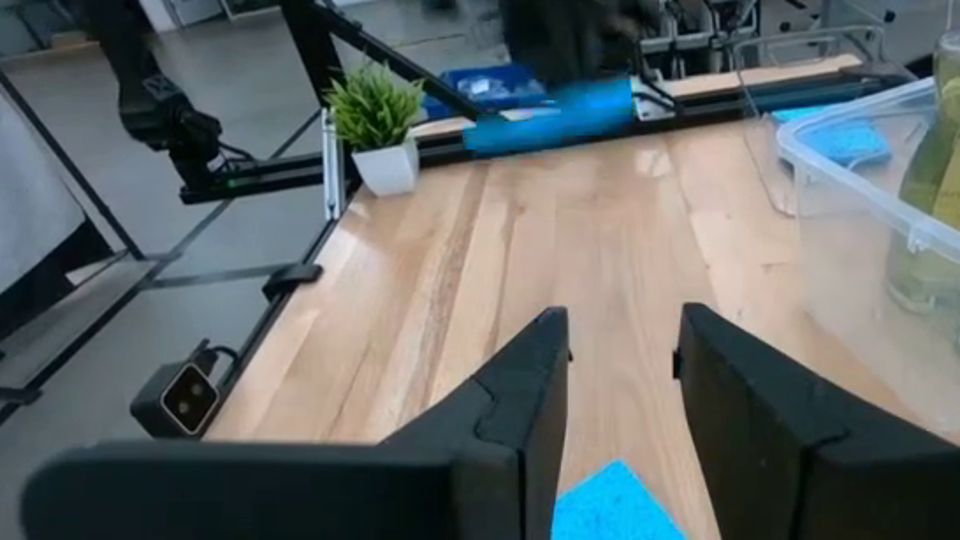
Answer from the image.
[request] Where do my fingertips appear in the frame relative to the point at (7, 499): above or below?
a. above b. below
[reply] a
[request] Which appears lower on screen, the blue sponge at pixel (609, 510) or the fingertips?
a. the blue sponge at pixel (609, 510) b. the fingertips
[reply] a
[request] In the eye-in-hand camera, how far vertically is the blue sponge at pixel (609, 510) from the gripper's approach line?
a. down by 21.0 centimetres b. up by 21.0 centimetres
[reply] a
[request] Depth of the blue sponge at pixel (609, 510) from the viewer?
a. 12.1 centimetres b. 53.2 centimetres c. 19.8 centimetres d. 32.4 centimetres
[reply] d
